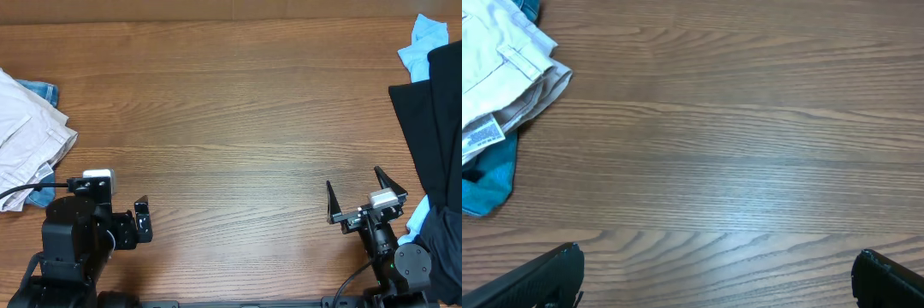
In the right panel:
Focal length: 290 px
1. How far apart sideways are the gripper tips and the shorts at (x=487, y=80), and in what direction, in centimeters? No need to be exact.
24 cm to the left.
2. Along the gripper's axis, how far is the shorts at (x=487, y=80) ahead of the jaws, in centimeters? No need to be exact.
22 cm.
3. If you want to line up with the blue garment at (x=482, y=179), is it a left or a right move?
Left.
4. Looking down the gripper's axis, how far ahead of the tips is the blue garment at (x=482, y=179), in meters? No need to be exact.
0.19 m.
